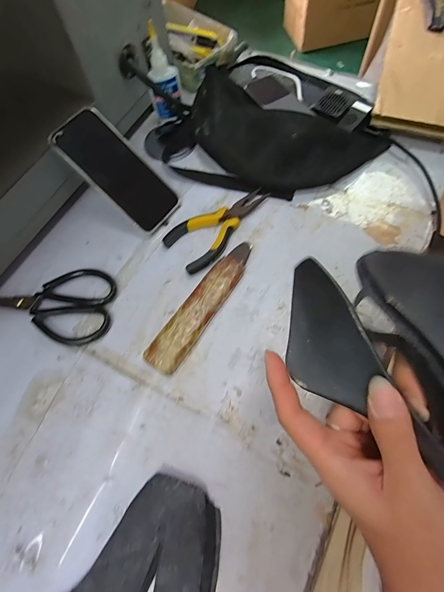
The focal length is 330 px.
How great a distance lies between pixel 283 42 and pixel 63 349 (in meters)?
2.35

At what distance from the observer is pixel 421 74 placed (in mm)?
495

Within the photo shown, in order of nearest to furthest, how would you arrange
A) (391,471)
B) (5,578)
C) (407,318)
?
(391,471), (407,318), (5,578)

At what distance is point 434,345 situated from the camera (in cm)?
22.9

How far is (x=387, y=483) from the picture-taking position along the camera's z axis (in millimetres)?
200

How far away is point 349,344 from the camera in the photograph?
9.22 inches

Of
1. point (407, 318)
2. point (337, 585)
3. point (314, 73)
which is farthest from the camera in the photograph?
point (314, 73)

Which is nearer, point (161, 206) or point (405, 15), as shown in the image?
point (161, 206)

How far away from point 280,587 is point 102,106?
0.57 meters

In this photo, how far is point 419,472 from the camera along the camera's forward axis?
19.9 centimetres

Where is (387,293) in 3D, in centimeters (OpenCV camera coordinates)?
(13.1, -0.2, 25.8)

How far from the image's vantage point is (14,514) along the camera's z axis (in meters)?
0.33

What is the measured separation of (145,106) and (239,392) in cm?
44.6

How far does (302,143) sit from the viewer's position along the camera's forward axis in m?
0.45

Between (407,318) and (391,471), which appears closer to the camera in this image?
(391,471)

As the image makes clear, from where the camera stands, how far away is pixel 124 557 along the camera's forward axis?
0.949ft

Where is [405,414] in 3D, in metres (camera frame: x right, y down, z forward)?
(0.114, 0.073, 0.202)

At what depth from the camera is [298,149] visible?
448mm

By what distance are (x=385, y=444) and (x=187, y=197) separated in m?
0.39

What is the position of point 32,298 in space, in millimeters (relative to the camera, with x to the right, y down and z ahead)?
(-237, 4, 407)

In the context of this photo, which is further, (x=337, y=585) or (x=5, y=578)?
(x=337, y=585)

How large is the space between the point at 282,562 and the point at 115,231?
419 mm

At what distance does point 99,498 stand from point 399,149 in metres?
0.58
